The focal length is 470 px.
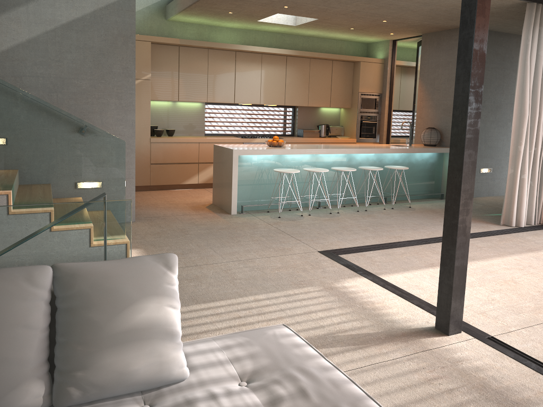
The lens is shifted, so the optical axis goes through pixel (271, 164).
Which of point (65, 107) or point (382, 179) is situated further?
point (382, 179)

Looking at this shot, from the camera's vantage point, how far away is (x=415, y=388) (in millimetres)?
2517

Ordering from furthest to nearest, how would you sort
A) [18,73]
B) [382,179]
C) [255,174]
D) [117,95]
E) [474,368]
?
[382,179]
[255,174]
[117,95]
[18,73]
[474,368]

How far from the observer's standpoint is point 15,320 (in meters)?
1.59

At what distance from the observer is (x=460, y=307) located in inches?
124

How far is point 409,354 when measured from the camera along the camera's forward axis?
2868 mm

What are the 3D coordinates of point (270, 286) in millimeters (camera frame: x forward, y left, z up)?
(3890, 11, -1015)

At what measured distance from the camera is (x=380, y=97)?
9821mm

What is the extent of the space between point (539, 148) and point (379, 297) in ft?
12.9

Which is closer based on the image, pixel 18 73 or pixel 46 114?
pixel 46 114

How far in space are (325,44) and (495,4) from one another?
4022 millimetres

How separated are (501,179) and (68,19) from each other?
7679 mm

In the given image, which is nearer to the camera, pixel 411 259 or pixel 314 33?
pixel 411 259

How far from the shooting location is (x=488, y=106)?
8344 mm

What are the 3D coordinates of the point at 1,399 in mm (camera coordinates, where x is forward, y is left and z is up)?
(1542, 889, -776)

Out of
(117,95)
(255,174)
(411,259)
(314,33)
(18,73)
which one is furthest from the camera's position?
(314,33)

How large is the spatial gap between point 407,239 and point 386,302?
199 centimetres

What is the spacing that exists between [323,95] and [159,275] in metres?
7.99

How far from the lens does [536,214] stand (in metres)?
6.46

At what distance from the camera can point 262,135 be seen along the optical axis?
8.98 metres

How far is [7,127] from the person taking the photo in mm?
3964

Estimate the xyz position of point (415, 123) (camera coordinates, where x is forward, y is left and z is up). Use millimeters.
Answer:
(8957, -2762, 784)

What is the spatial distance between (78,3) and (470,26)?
168 inches
